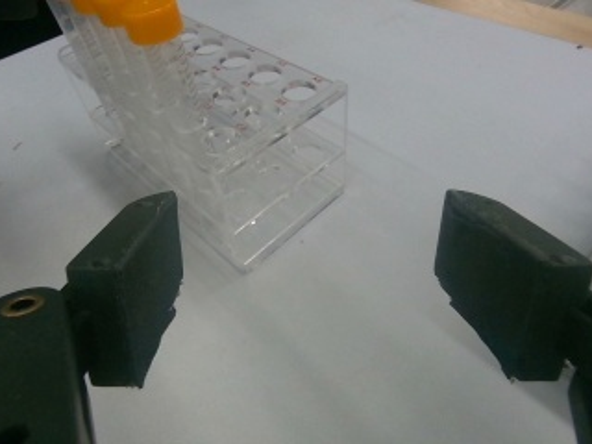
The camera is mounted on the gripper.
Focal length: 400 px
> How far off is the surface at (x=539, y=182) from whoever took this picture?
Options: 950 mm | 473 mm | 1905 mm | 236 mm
236 mm
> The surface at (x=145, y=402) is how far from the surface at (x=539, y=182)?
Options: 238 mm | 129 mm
238 mm
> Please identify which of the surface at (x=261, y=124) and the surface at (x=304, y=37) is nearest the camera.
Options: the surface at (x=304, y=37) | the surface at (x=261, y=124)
the surface at (x=261, y=124)
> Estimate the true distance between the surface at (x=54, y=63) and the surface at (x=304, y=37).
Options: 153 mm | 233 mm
233 mm
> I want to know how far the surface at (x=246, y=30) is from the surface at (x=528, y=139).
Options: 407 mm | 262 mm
262 mm
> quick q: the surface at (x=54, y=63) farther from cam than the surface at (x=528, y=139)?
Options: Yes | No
Yes
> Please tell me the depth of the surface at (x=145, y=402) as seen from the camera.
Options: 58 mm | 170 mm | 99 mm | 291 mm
170 mm
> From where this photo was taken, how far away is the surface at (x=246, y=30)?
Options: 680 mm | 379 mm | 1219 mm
379 mm
